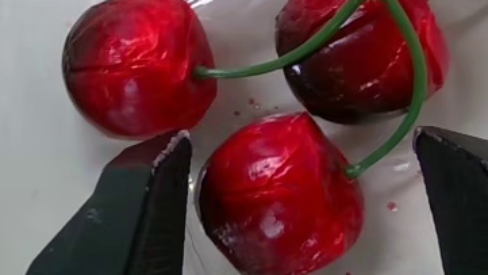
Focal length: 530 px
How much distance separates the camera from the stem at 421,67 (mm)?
~91 mm

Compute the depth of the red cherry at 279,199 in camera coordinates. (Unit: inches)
~3.7 in

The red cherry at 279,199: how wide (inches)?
~1.2 in

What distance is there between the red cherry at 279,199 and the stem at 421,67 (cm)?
~3.4 cm

